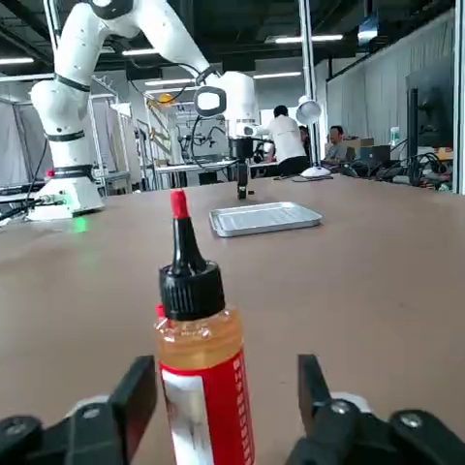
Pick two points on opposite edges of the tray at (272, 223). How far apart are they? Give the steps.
Actual span ≈ 20.4 cm
Edge pixels: (211, 224), (315, 212)
Apparent span = √((315 - 211)² + (224 - 212)²) = 105 px
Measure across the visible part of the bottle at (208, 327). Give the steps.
Actual span ≈ 3.0 cm
Edge pixels: (156, 333), (240, 324)
Apparent span = √((240 - 156)² + (333 - 324)²) = 84 px
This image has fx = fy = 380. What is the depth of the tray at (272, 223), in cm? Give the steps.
Depth = focal length × actual span / apparent span = 380 × 20.4 / 105 = 73.8 cm
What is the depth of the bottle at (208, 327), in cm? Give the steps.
Depth = focal length × actual span / apparent span = 380 × 3.0 / 84 = 13.6 cm
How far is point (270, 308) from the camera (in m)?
0.345
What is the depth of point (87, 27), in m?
1.059
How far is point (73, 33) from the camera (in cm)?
106.0
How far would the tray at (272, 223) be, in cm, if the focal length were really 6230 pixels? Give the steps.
Depth = focal length × actual span / apparent span = 6230 × 20.4 / 105 = 1210.4 cm
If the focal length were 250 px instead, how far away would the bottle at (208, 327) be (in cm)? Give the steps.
Depth = focal length × actual span / apparent span = 250 × 3.0 / 84 = 8.9 cm
